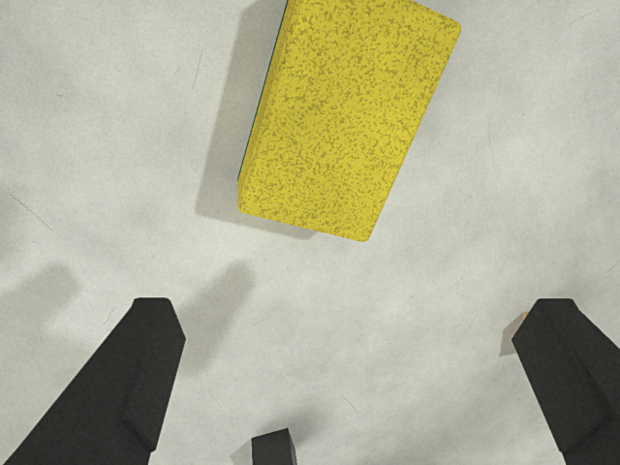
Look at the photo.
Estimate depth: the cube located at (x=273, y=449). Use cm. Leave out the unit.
27.7
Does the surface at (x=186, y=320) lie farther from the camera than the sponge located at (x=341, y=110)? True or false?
true
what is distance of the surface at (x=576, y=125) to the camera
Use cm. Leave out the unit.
21.8
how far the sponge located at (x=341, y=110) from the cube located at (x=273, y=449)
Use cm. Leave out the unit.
24.2
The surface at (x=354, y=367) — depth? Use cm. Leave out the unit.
27.3
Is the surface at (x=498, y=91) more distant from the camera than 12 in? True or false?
false
